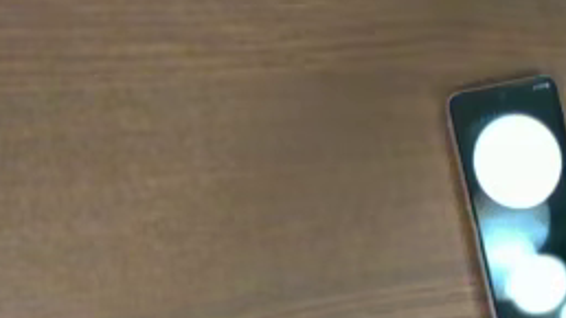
What's the camera's distance to the spot at pixel (538,119)? Roughly is fine. Don't use digits.
Forty-two centimetres.
depth of the spot at pixel (191,77)
Roughly is fine. Don't use digits.
Forty-one centimetres.
Along the viewing direction, how far away is the spot at pixel (176,1)? Roughly is fine. Don't use digits.
Forty-two centimetres.
At what distance from the camera does the spot at pixel (172,216) appear? Roughly is fine. Don't use digits.
Forty-one centimetres.
Estimate how far from the lens the spot at pixel (112,268) is. Roughly is fine. Don't use digits.
Forty centimetres.
Is the spot at pixel (163,303) at less than 70 centimetres from the camera? Answer yes or no.
Yes.
